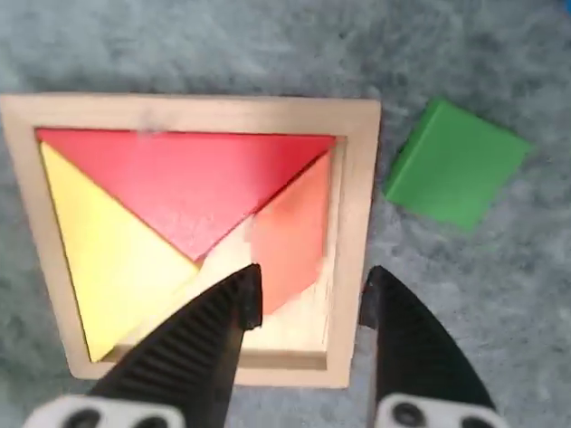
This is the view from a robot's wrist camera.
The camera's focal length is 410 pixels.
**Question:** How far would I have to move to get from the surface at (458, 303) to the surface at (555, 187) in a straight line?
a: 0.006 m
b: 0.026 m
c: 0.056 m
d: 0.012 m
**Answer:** c

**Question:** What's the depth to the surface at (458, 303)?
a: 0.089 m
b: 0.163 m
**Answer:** b

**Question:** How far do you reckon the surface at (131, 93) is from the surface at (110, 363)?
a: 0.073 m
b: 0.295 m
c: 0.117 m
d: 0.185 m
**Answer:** c

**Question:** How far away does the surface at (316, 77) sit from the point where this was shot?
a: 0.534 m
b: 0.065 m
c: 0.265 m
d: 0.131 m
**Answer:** d

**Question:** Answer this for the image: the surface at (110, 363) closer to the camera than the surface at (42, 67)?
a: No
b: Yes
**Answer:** a

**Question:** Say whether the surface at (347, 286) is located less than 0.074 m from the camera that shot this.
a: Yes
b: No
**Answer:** b

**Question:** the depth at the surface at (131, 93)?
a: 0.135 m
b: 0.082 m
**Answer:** a

